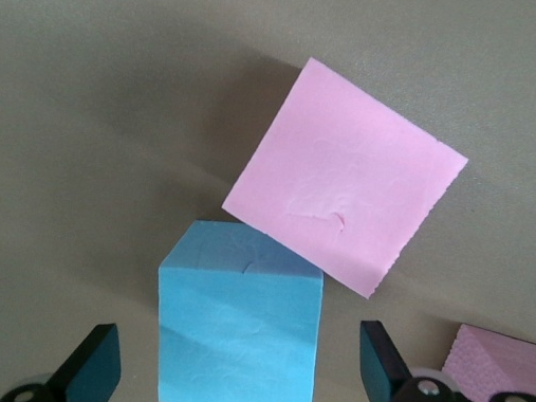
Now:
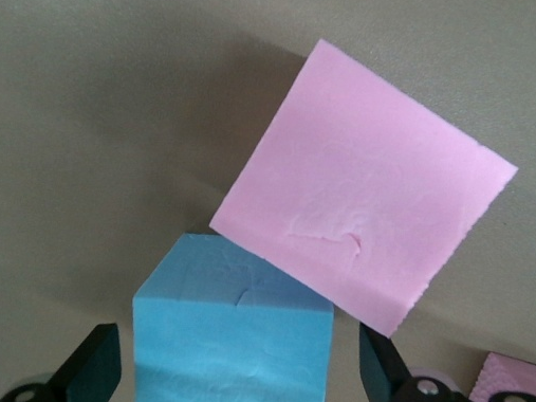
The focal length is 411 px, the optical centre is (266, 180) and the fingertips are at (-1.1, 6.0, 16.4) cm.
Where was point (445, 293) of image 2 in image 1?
[422, 271]
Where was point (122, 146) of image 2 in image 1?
[142, 144]
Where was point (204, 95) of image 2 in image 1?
[214, 100]
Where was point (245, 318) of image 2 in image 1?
[250, 284]
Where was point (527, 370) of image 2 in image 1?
[494, 340]
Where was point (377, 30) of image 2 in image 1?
[361, 45]
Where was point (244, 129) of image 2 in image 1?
[248, 129]
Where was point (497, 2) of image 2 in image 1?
[462, 22]
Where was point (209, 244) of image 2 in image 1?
[218, 229]
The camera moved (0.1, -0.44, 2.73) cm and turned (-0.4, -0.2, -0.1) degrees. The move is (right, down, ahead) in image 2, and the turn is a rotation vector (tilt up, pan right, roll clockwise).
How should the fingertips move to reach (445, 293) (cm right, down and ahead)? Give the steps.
In image 1: (422, 271)
Lens distortion: small
With the camera's turn undone = (422, 271) rotated by (0.4, 0.2, 0.1) degrees = (423, 268)
Shift in y = 268 - 293 = -25 px
Pixels from centre = 268 - 180 = 88 px
Depth = (focal length * move down - pixels from centre * move ahead) / shift = (411 * (-0.44) - 88 * 2.73) / (-25) = (-180.84 - 240.24) / (-25) = -421.08 / (-25) = 16.8 cm
Right of the camera = (x - centre x) * depth / focal length = (445 - 266) * 16.8 / 411 = 7.3 cm
Down from the camera = (y - centre y) * depth / focal length = (293 - 180) * 16.8 / 411 = 4.6 cm
Offset = (right, down, depth) - fingertips = (7.3, 4.6, 16.8) - (-1.1, 6.0, 16.4) = (8.4, -1.4, 0.4) cm
Between the fingers? no
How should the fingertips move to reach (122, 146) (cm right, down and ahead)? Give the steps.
In image 1: (142, 144)
Lens distortion: small
With the camera's turn undone = (142, 144) rotated by (0.4, 0.2, 0.1) degrees = (144, 141)
Shift in x = 144 - 122 = 22 px
Pixels from centre = 144 - 266 = -122 px
Depth = (focal length * move right - pixels from centre * move ahead) / shift = (411 * 0.1 - (-122) * 2.73) / 22 = (41.1 - (-333.06)) / 22 = 374.16 / 22 = 17.0 cm
Right of the camera = (x - centre x) * depth / focal length = (122 - 266) * 17.0 / 411 = -6.0 cm
Down from the camera = (y - centre y) * depth / focal length = (146 - 180) * 17.0 / 411 = -1.4 cm
Offset = (right, down, depth) - fingertips = (-6.0, -1.4, 17.0) - (-1.1, 6.0, 16.4) = (-4.9, -7.4, 0.6) cm
Between the fingers? no
